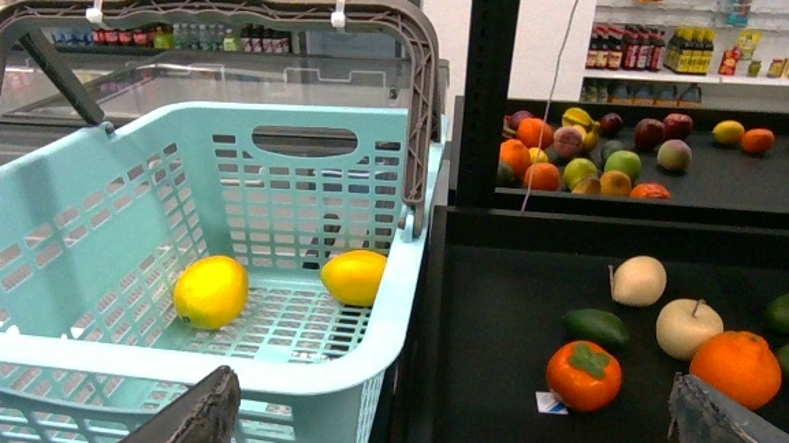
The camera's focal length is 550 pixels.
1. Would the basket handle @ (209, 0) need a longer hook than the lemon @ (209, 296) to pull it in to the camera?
no
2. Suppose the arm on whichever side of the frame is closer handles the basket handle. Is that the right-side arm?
no
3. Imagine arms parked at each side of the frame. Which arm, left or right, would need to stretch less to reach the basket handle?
left
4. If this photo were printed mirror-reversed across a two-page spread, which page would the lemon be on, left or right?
right
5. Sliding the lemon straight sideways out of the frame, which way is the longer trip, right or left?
right
